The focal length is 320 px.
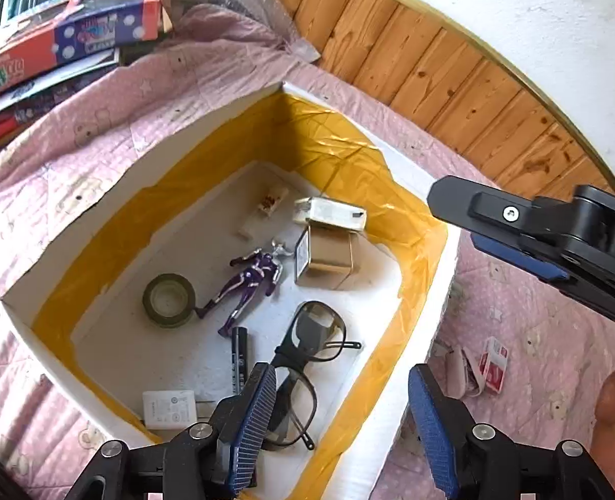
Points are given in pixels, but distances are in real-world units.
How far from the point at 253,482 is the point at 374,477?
12.7cm

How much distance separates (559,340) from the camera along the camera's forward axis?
41.4cm

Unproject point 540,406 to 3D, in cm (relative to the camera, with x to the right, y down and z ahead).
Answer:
(33.9, 22.0, 32.6)

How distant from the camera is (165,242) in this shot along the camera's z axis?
28.8 cm

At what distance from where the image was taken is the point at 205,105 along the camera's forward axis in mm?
415

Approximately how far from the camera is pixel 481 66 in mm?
445

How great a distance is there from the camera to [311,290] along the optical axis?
12.30 inches

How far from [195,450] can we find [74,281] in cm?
18.1

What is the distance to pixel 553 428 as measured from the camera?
304mm

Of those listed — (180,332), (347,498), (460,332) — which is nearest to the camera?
(347,498)

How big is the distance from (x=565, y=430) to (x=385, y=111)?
660 millimetres

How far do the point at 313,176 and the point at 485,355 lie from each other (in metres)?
0.302

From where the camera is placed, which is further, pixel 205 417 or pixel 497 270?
pixel 497 270

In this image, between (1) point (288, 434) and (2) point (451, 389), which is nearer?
(1) point (288, 434)

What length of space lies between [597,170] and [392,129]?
43.9cm

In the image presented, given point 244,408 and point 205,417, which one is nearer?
point 244,408

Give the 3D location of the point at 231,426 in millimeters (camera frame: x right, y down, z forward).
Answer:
(-22, 48, 76)

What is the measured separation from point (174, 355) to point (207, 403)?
1.92 inches

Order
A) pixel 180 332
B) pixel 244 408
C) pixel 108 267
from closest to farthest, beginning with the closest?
pixel 244 408 < pixel 108 267 < pixel 180 332

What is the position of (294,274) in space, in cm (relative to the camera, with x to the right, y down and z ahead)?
(-1.3, 2.4, 31.6)

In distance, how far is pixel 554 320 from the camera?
1.438 ft

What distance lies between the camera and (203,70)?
1.453 ft

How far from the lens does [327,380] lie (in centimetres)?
26.9
